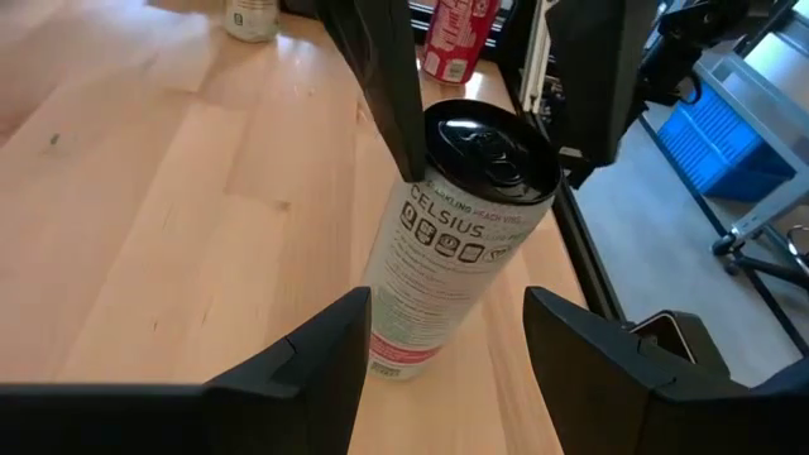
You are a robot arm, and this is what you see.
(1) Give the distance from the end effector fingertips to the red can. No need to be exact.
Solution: 15 in
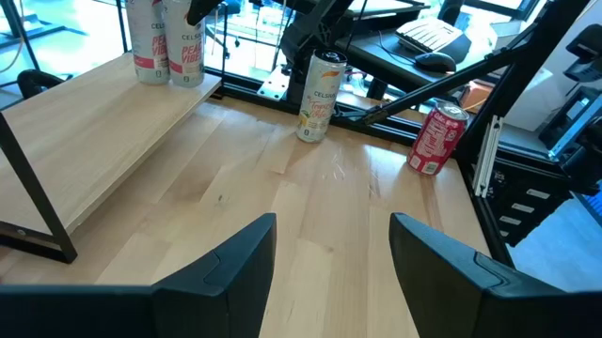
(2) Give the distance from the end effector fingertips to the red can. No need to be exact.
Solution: 17 in
